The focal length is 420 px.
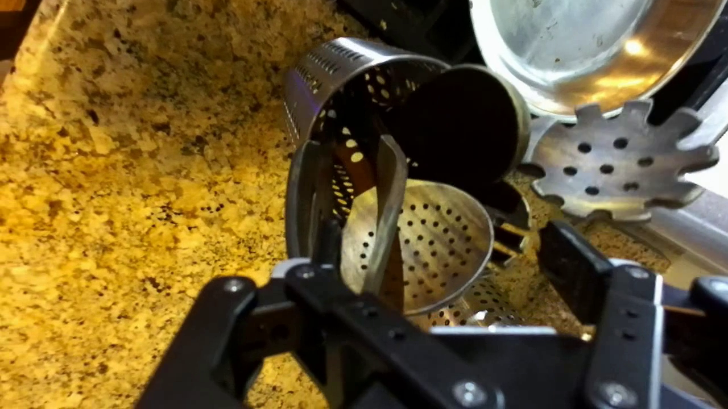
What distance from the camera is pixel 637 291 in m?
0.110

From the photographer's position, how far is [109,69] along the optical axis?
35.2cm

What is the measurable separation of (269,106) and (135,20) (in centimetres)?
12.6

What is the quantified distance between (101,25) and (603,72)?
1.504ft

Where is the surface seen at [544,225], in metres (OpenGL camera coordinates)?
(0.234, -0.026, -0.552)

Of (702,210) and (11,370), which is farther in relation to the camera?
(11,370)

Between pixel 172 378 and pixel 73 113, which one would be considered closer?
pixel 172 378

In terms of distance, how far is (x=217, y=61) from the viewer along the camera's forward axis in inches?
14.60

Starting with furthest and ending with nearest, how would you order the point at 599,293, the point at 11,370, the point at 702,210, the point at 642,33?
the point at 11,370
the point at 642,33
the point at 702,210
the point at 599,293

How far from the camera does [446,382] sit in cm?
7.0

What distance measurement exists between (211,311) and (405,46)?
346mm

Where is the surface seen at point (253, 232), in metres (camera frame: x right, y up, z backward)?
(-0.122, -0.029, -0.448)

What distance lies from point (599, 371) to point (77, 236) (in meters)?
0.458

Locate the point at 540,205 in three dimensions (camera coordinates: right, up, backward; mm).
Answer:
(222, -1, -535)

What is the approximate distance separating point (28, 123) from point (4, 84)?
0.033 meters

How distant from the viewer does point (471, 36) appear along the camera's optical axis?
0.394m

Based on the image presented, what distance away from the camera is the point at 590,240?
56.4 centimetres

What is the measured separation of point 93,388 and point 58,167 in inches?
10.48

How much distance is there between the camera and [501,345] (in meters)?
0.091

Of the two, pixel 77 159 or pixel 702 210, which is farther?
pixel 77 159

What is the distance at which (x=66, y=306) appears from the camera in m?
0.428

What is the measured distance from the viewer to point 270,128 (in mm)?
407

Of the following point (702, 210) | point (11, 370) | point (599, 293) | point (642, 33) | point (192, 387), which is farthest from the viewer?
point (11, 370)
